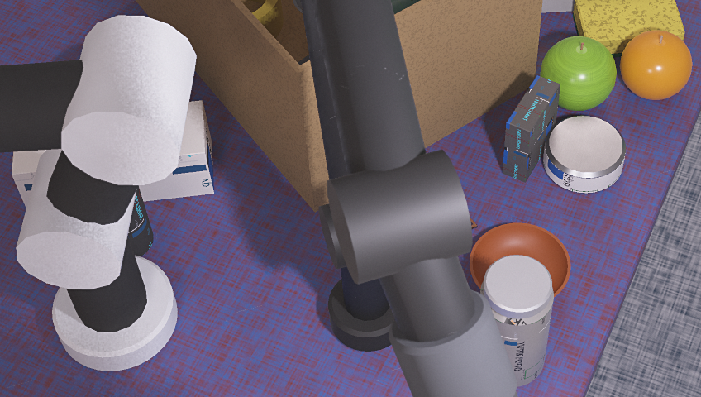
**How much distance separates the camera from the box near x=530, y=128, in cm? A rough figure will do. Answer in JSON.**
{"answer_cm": 130}

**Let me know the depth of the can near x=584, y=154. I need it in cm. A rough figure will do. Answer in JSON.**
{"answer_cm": 134}

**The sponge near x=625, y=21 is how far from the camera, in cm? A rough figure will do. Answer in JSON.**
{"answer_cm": 145}

